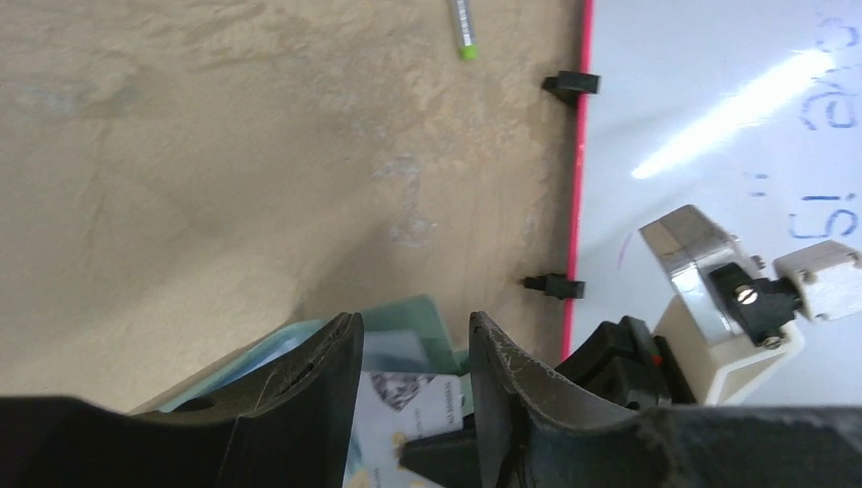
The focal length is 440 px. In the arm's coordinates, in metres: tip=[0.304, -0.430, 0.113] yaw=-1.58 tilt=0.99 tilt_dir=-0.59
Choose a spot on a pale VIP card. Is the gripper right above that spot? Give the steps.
Pale VIP card: at (408, 404)
Where the gripper would land: (299, 287)
Error right in the picture: about 0.031 m
Error up in the picture: about -0.053 m
Picture right, in the arm's axes = (cos(yaw), sin(yaw)) = (cos(-1.58), sin(-1.58)) = (-0.009, -1.000)
Picture up, in the arm's axes = (-sin(yaw), cos(yaw)) = (1.000, -0.009)
Move = error right * picture right + error up * picture up = 0.031 * (-0.009, -1.000) + (-0.053) * (1.000, -0.009) = (-0.053, -0.031) m
New position = tip + move = (0.304, -0.430) + (-0.053, -0.031) = (0.251, -0.461) m
Length of the move = sqrt((-0.053)^2 + (-0.031)^2) = 0.061 m
Lined up (within 0.02 m)? 0.061 >= 0.02, so no
